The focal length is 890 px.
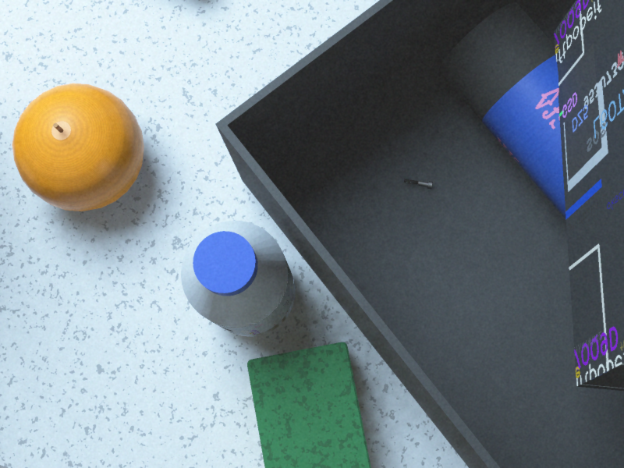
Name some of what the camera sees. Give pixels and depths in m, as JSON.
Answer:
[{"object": "bottle", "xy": [238, 278], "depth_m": 0.425}]

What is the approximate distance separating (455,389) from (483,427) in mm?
27

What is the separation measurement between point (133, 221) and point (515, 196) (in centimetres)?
23.7

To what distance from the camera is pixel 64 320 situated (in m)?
0.548

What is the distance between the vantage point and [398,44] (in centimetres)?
52.1

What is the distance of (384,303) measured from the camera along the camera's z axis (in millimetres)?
540

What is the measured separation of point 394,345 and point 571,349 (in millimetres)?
162

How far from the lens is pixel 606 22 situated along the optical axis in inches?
17.59

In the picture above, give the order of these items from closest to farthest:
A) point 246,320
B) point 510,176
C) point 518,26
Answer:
point 246,320 < point 518,26 < point 510,176

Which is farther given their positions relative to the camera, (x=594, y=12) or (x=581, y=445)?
(x=581, y=445)

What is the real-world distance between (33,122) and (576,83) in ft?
0.978

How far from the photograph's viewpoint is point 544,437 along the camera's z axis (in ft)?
1.714

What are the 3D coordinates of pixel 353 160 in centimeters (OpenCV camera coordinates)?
(2.6, -4.6, 55.7)

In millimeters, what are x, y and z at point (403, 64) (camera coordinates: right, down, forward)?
(58, -107, 565)

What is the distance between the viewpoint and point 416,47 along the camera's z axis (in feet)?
1.812

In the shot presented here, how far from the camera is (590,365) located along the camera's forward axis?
0.422m

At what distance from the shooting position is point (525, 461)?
52.1cm

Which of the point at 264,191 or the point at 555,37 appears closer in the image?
the point at 264,191
